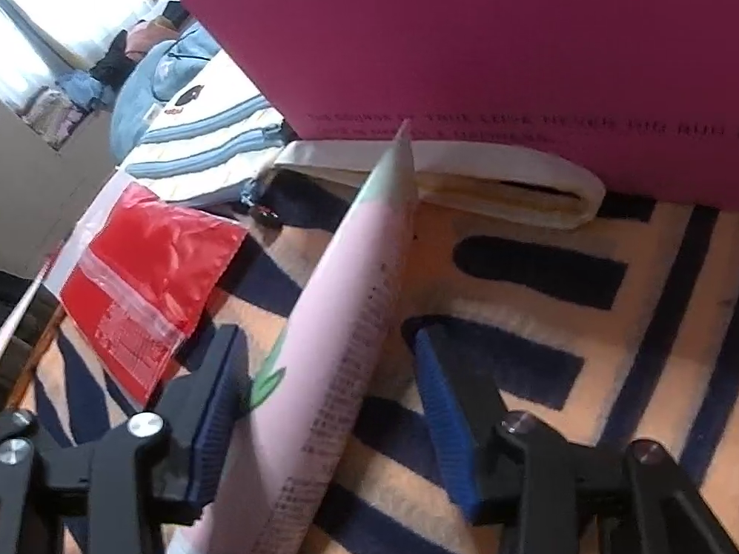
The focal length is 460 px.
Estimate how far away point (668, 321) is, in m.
0.089
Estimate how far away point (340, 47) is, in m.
0.129
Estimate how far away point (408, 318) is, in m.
0.134
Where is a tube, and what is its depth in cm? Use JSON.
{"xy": [307, 391], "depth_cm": 10.0}
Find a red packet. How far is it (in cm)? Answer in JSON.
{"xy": [138, 270], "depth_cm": 21.4}
